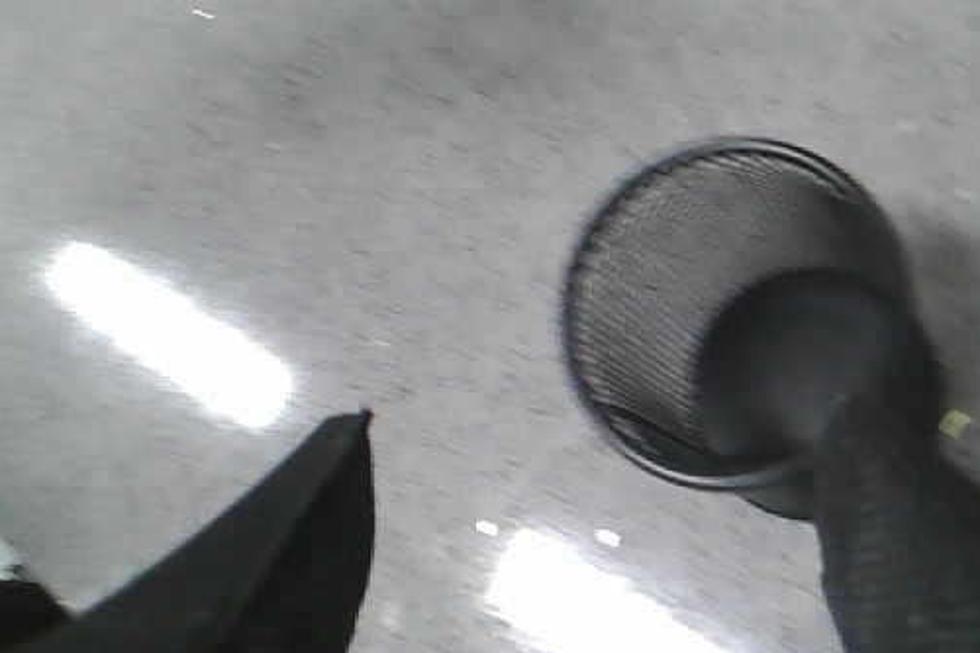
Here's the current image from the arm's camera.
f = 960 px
> Depth to the bucket at pixel (741, 316), please.
In camera coordinates, the bucket at pixel (741, 316) has a depth of 325 millimetres.
> What left-right shift would put the TCP in line with the bucket at pixel (741, 316)?
I need to move sideways to line up with the bucket at pixel (741, 316), and the move is 50 millimetres to the right.
